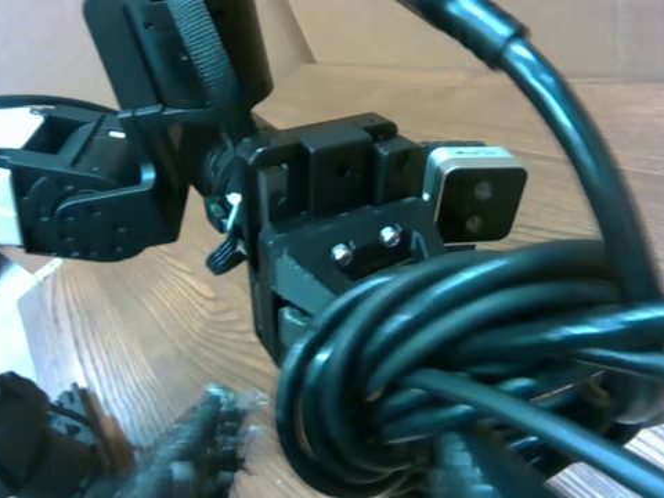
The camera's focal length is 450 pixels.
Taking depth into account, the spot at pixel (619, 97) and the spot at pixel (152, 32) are 22.3 inches apart.
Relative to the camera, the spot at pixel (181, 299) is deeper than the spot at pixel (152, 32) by 18.3 inches.
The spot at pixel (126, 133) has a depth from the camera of 8.2 inches.
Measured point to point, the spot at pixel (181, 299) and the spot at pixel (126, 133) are 18.5 inches apart.
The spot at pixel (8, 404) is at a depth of 15.1 inches.
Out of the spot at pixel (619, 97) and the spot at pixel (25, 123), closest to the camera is the spot at pixel (25, 123).
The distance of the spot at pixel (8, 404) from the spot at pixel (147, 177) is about 11.8 inches.
